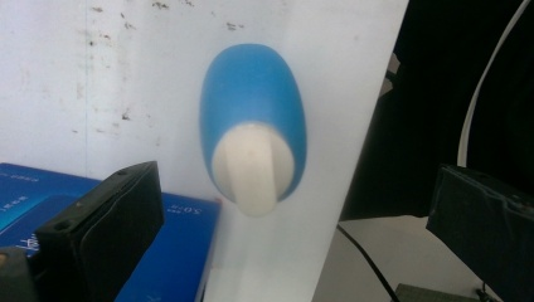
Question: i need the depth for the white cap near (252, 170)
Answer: It's about 4.0 inches away.

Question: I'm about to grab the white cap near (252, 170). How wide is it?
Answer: About 1.3 inches.

